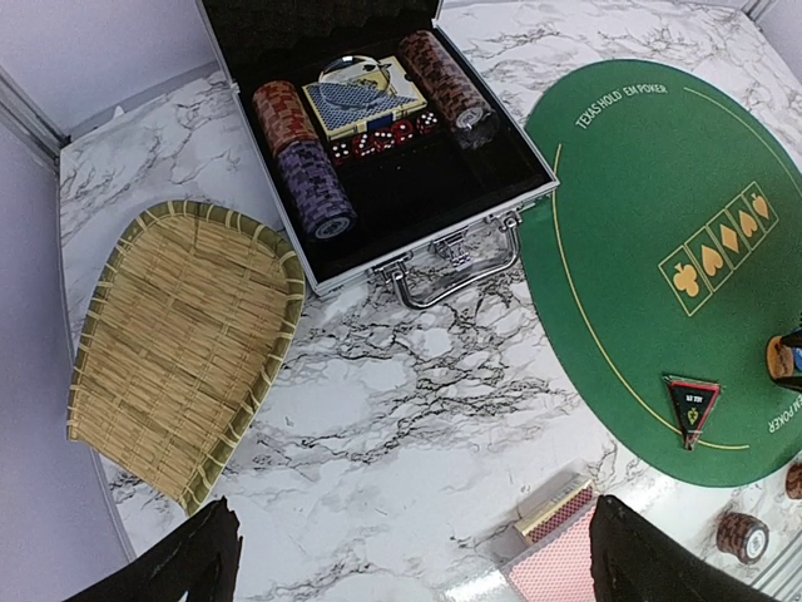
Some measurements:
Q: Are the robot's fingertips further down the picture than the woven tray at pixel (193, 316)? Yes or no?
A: Yes
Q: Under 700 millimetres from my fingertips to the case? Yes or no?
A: Yes
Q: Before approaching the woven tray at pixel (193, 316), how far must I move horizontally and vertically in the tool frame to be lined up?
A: Left by 165 millimetres / down by 40 millimetres
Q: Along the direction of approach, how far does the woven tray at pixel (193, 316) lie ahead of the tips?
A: 202 millimetres
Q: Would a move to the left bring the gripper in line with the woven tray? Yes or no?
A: Yes
